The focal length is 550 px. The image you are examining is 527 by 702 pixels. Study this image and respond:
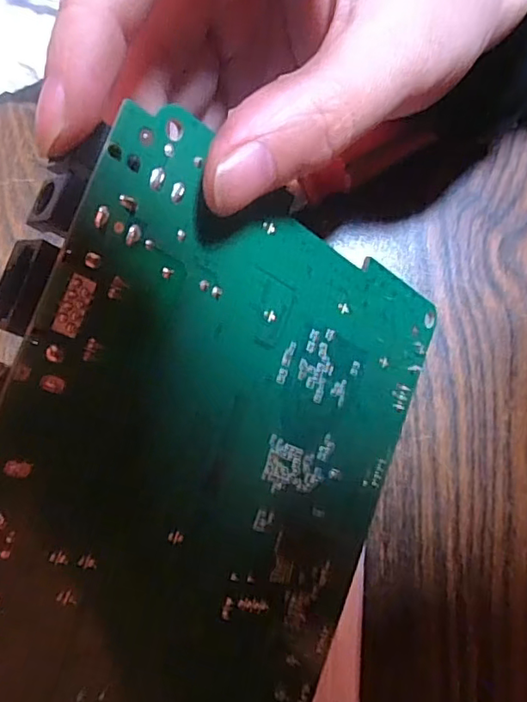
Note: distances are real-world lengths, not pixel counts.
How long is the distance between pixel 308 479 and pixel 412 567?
10.7 cm

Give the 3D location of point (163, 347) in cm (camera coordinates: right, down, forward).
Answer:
(-1.9, -0.1, 10.1)

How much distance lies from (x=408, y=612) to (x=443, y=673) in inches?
0.95

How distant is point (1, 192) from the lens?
0.694ft

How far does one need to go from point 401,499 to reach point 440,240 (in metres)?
0.104

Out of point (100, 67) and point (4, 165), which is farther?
point (4, 165)

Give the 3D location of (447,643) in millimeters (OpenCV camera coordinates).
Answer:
(63, 105, 221)

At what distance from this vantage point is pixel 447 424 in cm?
22.7

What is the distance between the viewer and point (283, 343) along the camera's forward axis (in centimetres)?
12.2

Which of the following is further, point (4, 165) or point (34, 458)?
point (4, 165)

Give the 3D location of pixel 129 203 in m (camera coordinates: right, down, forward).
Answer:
(-0.023, -0.026, 0.091)

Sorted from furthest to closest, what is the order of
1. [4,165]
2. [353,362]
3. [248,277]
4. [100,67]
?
1. [4,165]
2. [353,362]
3. [248,277]
4. [100,67]

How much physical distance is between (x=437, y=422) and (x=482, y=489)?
0.029 m

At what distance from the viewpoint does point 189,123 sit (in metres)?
0.097

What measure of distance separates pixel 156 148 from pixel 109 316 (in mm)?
31

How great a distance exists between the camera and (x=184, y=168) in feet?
0.321

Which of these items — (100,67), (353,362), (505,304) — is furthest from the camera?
(505,304)

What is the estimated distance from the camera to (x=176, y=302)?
0.332ft

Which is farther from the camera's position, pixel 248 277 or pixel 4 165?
pixel 4 165

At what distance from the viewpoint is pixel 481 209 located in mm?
244

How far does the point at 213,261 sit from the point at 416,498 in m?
0.151

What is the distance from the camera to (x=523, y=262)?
0.796ft

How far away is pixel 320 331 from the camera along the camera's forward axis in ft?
0.426
